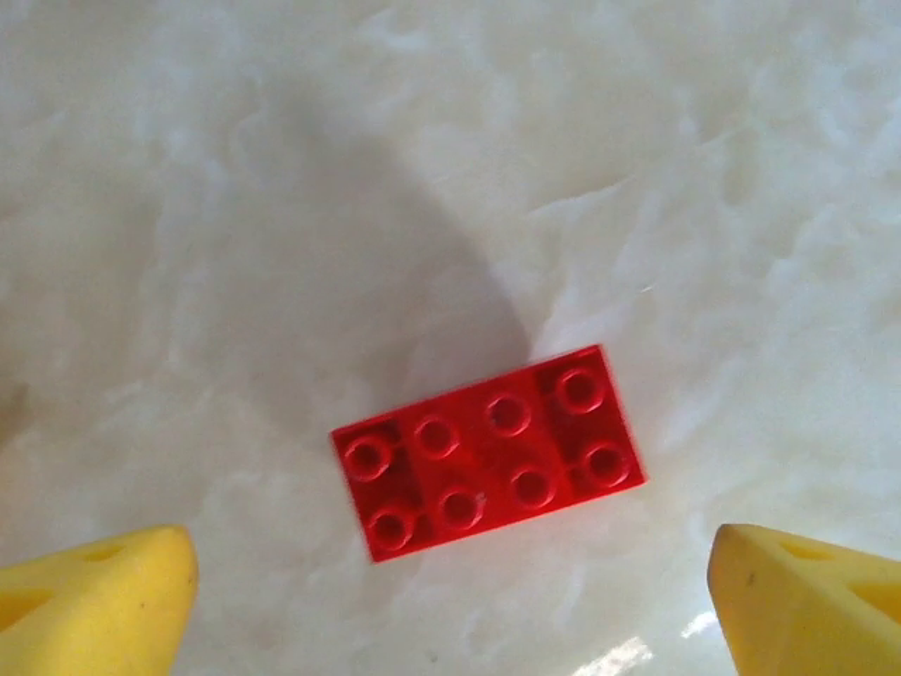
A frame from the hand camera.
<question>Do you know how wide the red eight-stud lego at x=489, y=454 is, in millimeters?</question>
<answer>I'd estimate 31mm.</answer>
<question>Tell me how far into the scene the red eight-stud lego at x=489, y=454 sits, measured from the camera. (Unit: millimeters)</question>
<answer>I'd say 120mm.</answer>
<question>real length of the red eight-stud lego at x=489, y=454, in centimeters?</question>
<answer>My estimate is 6.2cm.</answer>
